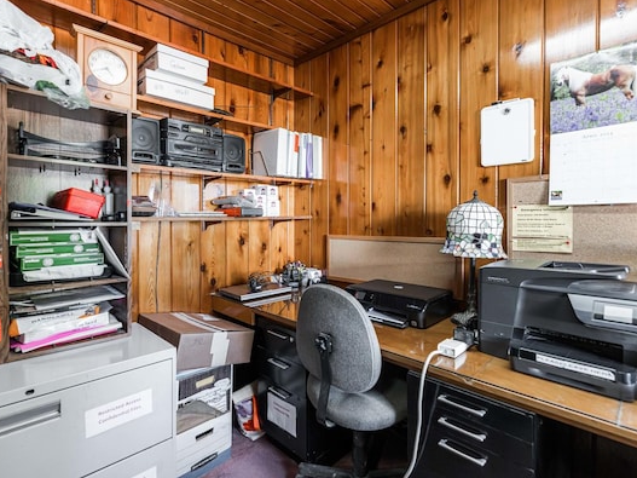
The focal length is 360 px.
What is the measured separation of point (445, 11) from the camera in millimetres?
1949

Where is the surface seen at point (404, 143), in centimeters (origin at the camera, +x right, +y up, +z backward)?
(50, 56, -214)

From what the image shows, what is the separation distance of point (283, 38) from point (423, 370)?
7.28ft

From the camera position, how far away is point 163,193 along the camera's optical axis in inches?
81.6

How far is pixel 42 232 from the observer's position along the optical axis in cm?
140

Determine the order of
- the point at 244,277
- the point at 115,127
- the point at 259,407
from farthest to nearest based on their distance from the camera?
1. the point at 244,277
2. the point at 259,407
3. the point at 115,127

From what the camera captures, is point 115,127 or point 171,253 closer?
point 115,127

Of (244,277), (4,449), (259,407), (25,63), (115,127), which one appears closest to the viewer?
(4,449)

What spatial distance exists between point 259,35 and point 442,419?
239 centimetres

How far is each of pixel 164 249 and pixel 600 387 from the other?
201cm

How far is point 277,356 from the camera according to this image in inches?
74.4

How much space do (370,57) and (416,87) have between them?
16.3 inches

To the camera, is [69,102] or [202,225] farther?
[202,225]

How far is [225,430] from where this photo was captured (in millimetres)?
1877

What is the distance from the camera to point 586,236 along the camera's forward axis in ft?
5.07

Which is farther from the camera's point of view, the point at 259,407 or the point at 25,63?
the point at 259,407

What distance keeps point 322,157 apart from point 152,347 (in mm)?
1630

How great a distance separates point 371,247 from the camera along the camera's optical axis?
2277 mm

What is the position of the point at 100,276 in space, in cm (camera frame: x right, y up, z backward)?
(-95, -16, -157)

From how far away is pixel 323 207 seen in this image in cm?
259

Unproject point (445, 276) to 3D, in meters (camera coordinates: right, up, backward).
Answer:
(0.67, -0.20, -1.95)

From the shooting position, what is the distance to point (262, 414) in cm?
201

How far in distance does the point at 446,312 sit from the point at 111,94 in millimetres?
1869
